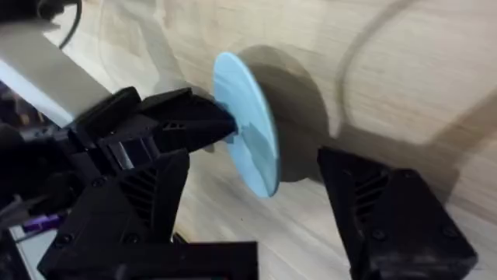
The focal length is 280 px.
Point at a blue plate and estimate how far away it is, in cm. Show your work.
Pixel: (248, 133)
Edges: (229, 52), (266, 197)
Span in the image = √((266 - 229)² + (197 - 52)²) = 150 px
Actual span ≈ 10.7 cm
Distance from the camera = focal length · actual span / span in the image = 280 · 10.7 / 150 = 20.0 cm
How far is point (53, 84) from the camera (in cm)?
23.5
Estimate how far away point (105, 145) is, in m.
0.22
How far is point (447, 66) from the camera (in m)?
0.14
